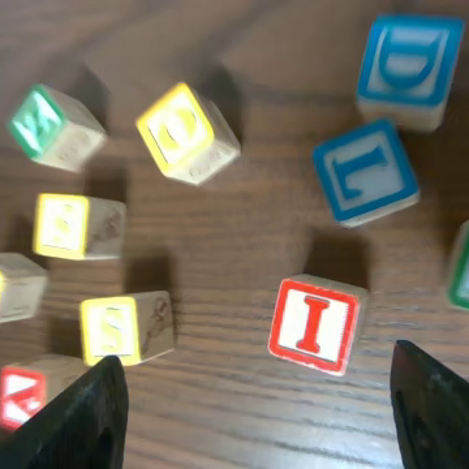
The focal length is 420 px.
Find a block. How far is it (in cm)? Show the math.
Pixel: (186, 132)
Opposite edges: (159, 99), (214, 173)
Size in pixels = sqrt((214 - 159)**2 + (173 - 99)**2) = 92 px
Physical size ~ 4.1 cm
Depth = focal length * physical size / size in pixels = 420 * 4.1 / 92 = 18.7 cm
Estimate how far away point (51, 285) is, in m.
0.24
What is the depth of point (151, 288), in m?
0.22
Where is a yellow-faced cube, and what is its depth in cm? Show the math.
Pixel: (82, 222)
Opposite edges: (35, 224), (123, 231)
Size in pixels = sqrt((123 - 35)**2 + (231 - 224)**2) = 88 px
Physical size ~ 4.2 cm
Depth = focal length * physical size / size in pixels = 420 * 4.2 / 88 = 20.0 cm
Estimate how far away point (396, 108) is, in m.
0.15
